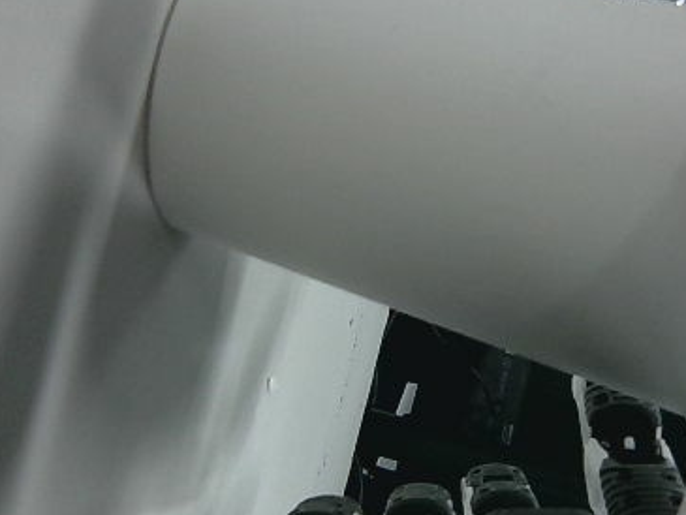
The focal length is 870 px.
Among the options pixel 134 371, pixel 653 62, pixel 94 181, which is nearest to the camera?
pixel 653 62

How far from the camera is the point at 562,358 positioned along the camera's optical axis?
0.441 ft

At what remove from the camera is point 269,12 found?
0.142 metres

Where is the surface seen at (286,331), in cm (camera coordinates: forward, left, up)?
(28.7, 1.8, -2.4)

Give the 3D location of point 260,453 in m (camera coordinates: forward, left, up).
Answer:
(0.292, 0.027, -0.065)

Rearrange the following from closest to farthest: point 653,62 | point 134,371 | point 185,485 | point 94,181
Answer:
1. point 653,62
2. point 94,181
3. point 134,371
4. point 185,485

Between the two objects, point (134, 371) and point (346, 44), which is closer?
point (346, 44)

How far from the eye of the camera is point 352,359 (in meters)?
0.448

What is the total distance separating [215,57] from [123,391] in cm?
6.6

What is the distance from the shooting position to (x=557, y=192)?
0.390 feet

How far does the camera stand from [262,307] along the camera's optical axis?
0.821ft

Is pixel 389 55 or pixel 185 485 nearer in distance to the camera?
pixel 389 55

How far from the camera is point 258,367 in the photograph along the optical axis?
262 millimetres

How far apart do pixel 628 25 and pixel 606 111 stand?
16 millimetres

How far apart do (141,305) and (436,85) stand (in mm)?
73

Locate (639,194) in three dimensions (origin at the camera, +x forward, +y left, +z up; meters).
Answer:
(0.114, -0.040, 0.009)

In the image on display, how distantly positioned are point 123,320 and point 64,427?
0.072ft

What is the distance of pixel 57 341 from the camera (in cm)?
13.8

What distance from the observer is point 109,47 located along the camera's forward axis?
0.437 ft

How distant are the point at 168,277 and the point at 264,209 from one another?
1.56 inches

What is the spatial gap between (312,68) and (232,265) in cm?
8.7

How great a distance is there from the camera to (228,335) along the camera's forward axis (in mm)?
226
